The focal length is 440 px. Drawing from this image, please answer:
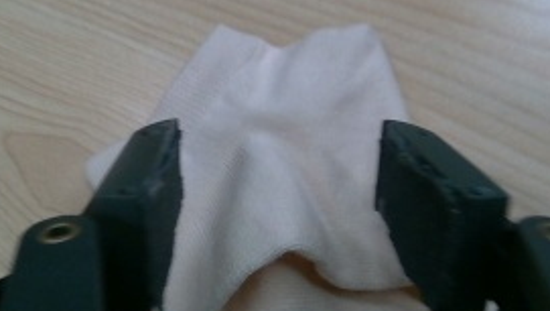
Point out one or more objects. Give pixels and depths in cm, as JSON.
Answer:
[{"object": "pale cloth", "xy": [283, 212], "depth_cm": 9.4}]

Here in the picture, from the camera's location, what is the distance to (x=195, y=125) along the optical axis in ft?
0.42

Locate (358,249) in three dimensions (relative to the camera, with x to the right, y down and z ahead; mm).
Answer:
(18, 20, 97)

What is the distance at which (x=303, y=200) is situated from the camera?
99mm

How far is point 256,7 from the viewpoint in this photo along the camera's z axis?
16.4 cm

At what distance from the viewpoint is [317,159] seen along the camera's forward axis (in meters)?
0.11

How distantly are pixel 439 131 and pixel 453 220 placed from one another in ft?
0.24

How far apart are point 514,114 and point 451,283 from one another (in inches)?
3.37

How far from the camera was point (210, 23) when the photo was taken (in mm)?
162

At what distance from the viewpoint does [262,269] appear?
0.320 feet

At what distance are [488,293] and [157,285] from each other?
5.4 centimetres

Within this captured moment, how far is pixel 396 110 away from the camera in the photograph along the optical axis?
12.3 centimetres

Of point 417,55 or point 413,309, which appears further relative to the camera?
point 417,55

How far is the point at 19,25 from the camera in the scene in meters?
0.17

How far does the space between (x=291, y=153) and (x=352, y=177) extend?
16 millimetres

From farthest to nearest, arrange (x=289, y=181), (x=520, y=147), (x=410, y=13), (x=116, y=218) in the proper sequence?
(x=410, y=13) → (x=520, y=147) → (x=289, y=181) → (x=116, y=218)

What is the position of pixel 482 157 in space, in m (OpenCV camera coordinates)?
(0.060, 0.000, 0.133)

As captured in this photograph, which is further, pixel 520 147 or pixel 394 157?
pixel 520 147
